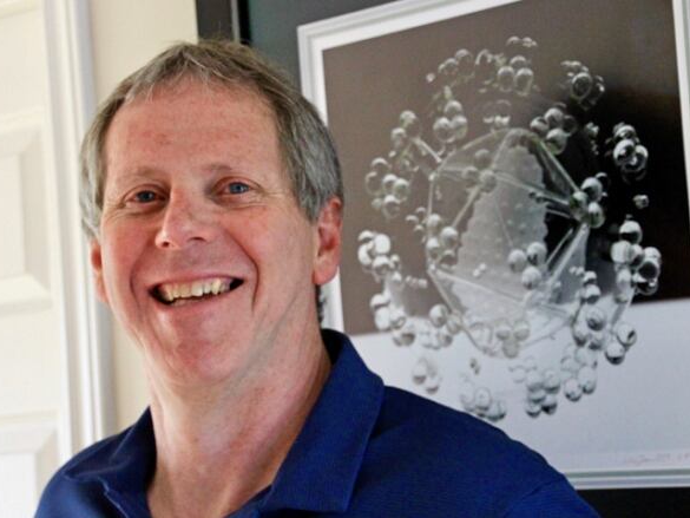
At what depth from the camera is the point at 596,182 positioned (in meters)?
1.34

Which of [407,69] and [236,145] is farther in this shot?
[407,69]

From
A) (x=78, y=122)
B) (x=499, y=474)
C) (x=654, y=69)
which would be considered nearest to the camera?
(x=499, y=474)

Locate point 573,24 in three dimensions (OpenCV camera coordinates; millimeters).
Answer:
(238, -244, 1353)

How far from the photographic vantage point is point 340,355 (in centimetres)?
124

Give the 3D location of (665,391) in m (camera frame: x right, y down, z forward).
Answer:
(0.32, 0.13, 1.29)

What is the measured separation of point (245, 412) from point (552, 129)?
44 centimetres

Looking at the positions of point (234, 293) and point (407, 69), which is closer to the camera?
point (234, 293)

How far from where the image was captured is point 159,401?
1.29m

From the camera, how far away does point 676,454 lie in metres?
1.29

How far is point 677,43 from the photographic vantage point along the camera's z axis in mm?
1287

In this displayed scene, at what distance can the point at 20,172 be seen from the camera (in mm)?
1836

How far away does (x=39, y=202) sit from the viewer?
1818mm

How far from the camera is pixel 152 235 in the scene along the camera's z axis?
1.19 meters

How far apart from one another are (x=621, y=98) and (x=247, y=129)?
394 millimetres

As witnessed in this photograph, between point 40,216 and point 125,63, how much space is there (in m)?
0.26

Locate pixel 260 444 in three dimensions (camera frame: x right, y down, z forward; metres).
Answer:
(-0.08, 0.18, 1.23)

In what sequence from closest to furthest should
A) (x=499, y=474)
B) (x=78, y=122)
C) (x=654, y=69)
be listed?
(x=499, y=474)
(x=654, y=69)
(x=78, y=122)

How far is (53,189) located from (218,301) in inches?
26.6

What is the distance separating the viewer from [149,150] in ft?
3.92

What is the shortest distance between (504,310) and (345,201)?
0.24m

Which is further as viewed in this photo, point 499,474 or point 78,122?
point 78,122

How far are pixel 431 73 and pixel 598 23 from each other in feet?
0.67
